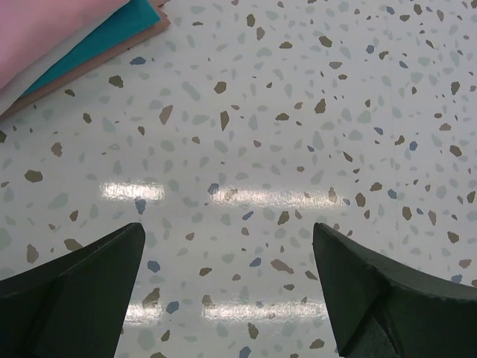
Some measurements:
The cloth @ (33, 25) — depth? Tell me briefly.
Its depth is about 0.251 metres.
Looking down from my wrist, is the cloth @ (33, 25) off to my left?
Yes
